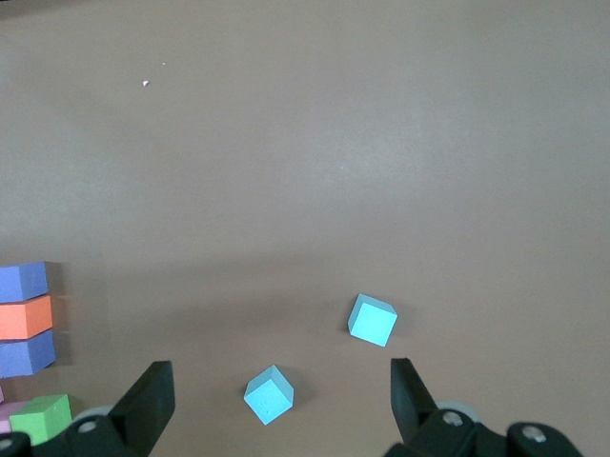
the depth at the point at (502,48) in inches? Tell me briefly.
I'd estimate 24.2 inches.
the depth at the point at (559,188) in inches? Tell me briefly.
I'd estimate 24.8 inches.
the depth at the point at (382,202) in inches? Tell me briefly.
I'd estimate 25.2 inches.
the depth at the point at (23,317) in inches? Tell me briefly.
I'd estimate 23.9 inches.
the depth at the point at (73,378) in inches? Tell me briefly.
I'd estimate 27.0 inches.
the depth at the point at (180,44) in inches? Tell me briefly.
I'd estimate 24.7 inches.
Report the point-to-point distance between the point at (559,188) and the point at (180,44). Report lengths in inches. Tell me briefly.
Somewhere around 27.4 inches.
